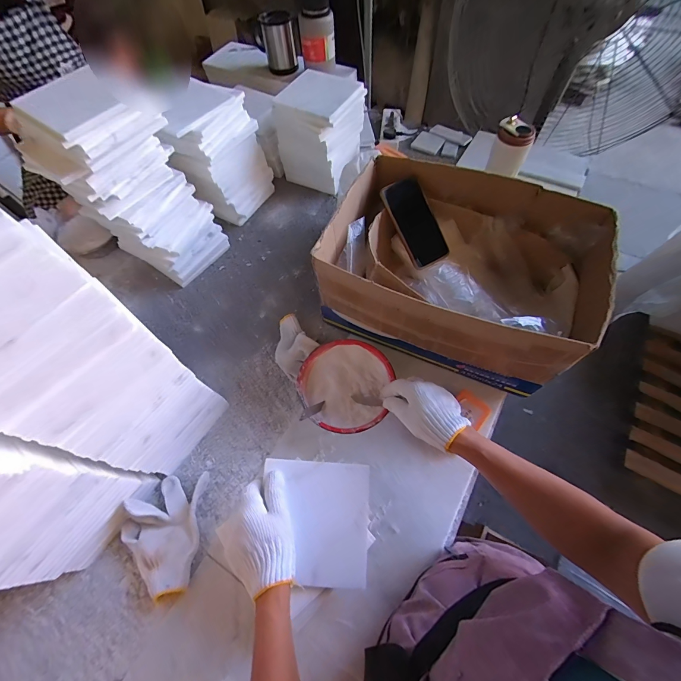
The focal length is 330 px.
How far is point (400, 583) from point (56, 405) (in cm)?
49.0

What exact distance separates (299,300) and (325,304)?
0.126 m

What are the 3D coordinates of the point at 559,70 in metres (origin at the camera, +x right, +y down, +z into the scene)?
(0.624, -0.770, 0.948)

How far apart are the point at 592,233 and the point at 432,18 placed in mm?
1766

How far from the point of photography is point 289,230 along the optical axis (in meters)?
0.822

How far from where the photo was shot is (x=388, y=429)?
58.5 centimetres

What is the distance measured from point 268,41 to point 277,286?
0.696 m

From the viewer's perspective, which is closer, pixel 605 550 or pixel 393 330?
pixel 605 550

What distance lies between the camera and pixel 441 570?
1.412ft

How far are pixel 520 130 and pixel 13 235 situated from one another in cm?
85.3

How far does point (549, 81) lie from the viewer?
3.235 ft

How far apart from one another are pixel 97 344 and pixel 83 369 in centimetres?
3.2

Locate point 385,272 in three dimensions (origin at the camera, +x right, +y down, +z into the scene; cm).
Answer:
(7.6, -11.3, 55.4)

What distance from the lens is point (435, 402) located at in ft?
1.545

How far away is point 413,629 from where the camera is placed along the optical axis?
368 mm

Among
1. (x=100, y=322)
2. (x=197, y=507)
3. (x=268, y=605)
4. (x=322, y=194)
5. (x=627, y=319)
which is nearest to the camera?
(x=100, y=322)

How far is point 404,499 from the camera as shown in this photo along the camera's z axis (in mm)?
534

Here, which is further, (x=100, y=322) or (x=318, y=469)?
(x=318, y=469)

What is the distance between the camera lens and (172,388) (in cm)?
46.6

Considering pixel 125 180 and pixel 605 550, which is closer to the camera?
pixel 605 550

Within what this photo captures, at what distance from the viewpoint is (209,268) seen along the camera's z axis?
78.3cm

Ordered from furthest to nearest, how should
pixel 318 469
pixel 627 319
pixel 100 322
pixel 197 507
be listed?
1. pixel 627 319
2. pixel 197 507
3. pixel 318 469
4. pixel 100 322

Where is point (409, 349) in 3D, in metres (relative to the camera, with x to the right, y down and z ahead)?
(0.127, 0.017, 0.614)
